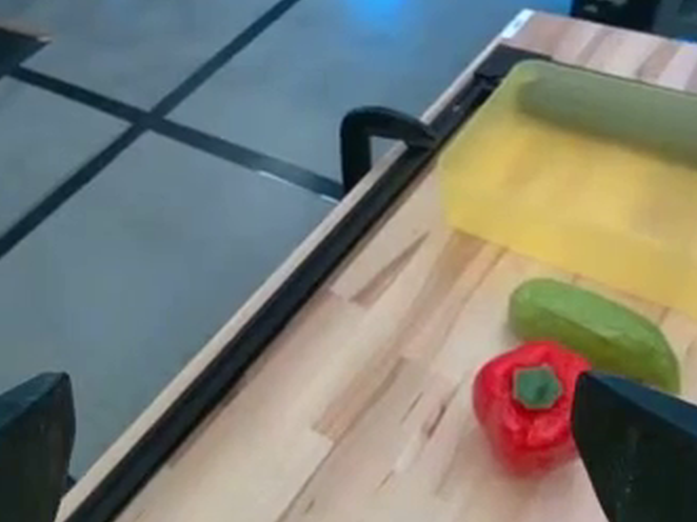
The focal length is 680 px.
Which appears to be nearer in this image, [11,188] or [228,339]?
[228,339]

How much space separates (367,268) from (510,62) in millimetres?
329

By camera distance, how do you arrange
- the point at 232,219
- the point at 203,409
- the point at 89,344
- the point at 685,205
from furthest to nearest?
the point at 232,219 → the point at 89,344 → the point at 685,205 → the point at 203,409

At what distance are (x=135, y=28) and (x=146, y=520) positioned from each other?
2.654m

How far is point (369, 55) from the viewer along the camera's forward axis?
97.66 inches

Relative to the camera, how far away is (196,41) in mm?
2644

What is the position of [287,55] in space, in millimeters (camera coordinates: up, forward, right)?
(752, 2523, -231)

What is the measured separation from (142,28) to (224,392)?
256.2cm

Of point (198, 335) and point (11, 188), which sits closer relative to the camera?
point (198, 335)

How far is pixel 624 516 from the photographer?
9.9cm

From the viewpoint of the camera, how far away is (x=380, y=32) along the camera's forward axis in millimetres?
2586

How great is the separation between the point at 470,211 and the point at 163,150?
5.792 ft

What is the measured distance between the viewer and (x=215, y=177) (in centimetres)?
208.8

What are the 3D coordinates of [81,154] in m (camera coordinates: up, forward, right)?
(0.360, 2.219, -0.902)

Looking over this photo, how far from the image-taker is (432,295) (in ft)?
1.936

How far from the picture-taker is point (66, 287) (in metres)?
1.820

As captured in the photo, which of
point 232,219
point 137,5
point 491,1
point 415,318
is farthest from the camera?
point 137,5

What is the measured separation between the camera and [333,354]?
0.554m

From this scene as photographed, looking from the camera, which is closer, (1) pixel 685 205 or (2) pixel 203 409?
(2) pixel 203 409

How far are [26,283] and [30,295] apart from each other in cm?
5.5

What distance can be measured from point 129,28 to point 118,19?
107 millimetres

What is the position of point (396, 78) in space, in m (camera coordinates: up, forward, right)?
(0.616, 2.377, 0.155)

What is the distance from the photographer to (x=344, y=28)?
261.8cm
